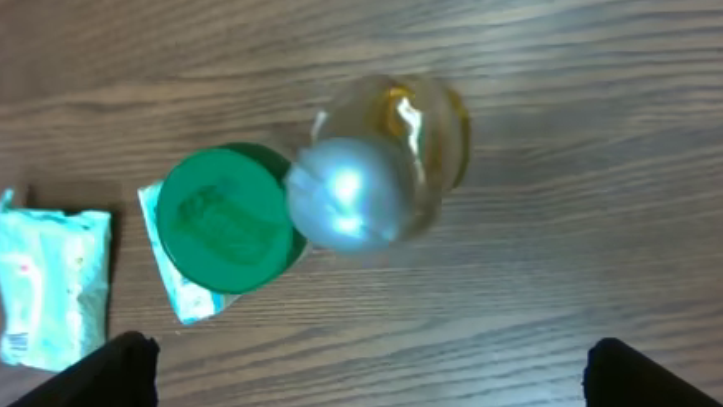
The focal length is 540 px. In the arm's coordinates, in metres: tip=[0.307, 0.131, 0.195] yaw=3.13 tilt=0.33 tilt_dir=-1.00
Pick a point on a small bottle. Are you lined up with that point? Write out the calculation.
Small bottle: at (376, 177)
Spot straight below the gripper: (455, 177)
Offset right in the picture ~ -0.010 m
Offset up in the picture ~ 0.026 m
Picture right, in the arm's axes = (cos(yaw), sin(yaw)) = (cos(3.13), sin(3.13)) = (-1.000, 0.012)
Picture up, in the arm's axes = (-sin(yaw), cos(yaw)) = (-0.012, -1.000)
Move = offset right * picture right + offset up * picture up = -0.010 * (-1.000, 0.012) + 0.026 * (-0.012, -1.000) = (0.010, -0.026) m
Goal = tip + move = (0.307, 0.131) + (0.010, -0.026) = (0.317, 0.105) m
Distance to move = sqrt(0.010**2 + (-0.026)**2) = 0.028 m
Lined up (within 0.02 m)? 0.028 >= 0.02, so no
